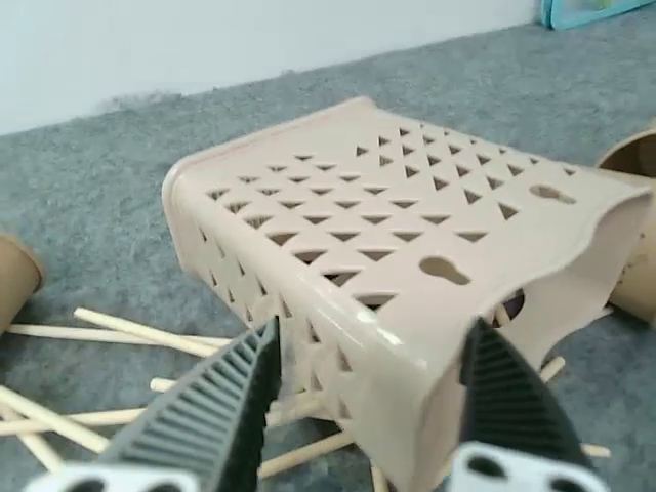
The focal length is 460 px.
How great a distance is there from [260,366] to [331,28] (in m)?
0.438

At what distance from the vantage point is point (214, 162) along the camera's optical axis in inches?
8.54

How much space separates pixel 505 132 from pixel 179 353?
282 millimetres

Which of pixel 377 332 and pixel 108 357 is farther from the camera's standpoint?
pixel 108 357

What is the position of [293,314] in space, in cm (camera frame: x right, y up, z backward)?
(-1.1, -2.1, -15.1)

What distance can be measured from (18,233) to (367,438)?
0.255 m

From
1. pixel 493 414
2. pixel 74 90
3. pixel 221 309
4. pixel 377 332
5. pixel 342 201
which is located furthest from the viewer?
pixel 74 90

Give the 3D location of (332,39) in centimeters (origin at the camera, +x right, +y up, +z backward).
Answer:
(0.6, 21.5, -47.4)

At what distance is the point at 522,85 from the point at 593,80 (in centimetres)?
6.0

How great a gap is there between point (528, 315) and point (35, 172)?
0.334 metres

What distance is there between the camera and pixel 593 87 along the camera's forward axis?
1.276 ft

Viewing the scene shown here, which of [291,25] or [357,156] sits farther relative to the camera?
[291,25]

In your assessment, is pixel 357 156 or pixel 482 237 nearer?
pixel 482 237

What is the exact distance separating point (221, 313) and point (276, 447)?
0.073 m

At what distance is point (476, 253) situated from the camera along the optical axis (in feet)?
0.502

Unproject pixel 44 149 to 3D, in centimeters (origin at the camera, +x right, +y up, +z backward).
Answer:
(-21.5, 7.7, -35.3)

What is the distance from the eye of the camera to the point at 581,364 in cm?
20.4

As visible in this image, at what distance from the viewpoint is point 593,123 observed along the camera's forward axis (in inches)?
13.89

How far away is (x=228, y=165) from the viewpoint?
8.40 inches

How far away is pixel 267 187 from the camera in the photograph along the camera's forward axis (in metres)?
0.188

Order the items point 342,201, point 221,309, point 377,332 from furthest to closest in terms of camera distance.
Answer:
1. point 221,309
2. point 342,201
3. point 377,332

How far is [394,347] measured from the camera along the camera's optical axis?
124 millimetres

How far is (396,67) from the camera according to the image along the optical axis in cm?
44.8
